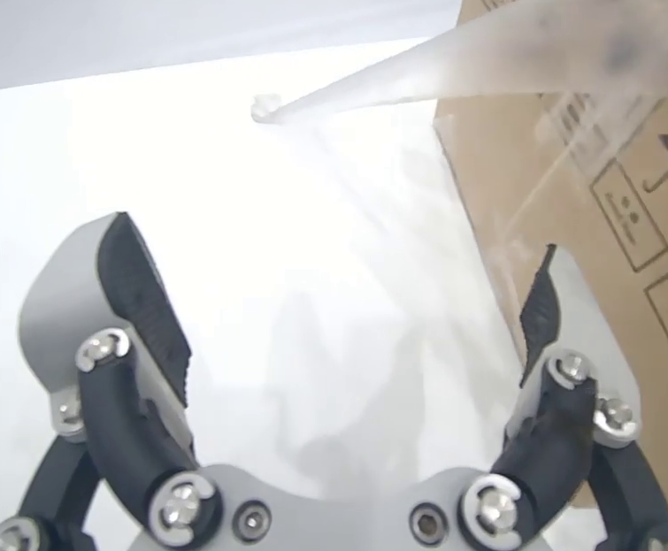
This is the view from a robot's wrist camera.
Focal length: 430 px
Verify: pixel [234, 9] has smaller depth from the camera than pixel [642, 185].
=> Nope
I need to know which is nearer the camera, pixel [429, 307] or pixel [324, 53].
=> Pixel [429, 307]
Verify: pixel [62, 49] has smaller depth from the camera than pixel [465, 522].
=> Nope
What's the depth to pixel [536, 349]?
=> 10.5 centimetres
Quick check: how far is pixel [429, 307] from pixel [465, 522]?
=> 17.8 centimetres
